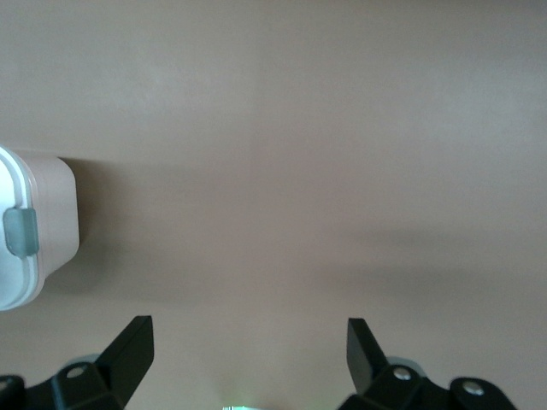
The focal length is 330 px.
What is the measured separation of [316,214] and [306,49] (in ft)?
0.90

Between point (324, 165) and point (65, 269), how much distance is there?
0.52 meters

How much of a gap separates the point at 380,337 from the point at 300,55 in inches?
20.87

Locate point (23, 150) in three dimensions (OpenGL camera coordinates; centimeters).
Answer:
(-44.5, 9.8, -57.8)

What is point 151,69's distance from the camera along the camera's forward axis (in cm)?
54.7

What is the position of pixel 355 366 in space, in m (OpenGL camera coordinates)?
(0.034, -0.068, -0.140)

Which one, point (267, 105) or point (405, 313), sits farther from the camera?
point (405, 313)

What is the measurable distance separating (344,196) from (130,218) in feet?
1.26

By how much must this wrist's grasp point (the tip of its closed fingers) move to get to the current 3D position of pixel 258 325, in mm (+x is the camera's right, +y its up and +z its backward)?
(-22, -169, -467)

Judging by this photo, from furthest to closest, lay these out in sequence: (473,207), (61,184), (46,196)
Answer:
(473,207) > (61,184) > (46,196)

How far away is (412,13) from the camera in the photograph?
52.0 cm

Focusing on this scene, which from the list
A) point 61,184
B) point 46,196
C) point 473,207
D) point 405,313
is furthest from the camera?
point 405,313

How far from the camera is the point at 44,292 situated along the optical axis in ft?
2.07

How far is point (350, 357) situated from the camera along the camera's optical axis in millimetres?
141

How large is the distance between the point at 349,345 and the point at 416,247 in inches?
19.56

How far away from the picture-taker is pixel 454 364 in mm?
634

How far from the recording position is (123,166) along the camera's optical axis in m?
0.58

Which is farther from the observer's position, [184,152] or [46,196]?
[184,152]

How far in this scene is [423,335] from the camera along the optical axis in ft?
2.05

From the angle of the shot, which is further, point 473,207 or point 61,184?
point 473,207

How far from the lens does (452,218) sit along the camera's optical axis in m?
0.58

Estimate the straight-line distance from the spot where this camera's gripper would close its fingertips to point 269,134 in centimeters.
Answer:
43.8

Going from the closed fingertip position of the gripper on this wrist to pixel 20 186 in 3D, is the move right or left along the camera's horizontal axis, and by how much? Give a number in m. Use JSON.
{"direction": "left", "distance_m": 0.303}

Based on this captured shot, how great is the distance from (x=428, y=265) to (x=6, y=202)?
2.118 ft

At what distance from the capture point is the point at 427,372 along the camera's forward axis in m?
0.64

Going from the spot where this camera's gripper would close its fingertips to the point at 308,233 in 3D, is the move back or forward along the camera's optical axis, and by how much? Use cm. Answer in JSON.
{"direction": "forward", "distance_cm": 43.0}

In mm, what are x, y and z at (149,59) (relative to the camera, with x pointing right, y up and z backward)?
(-210, 244, -544)
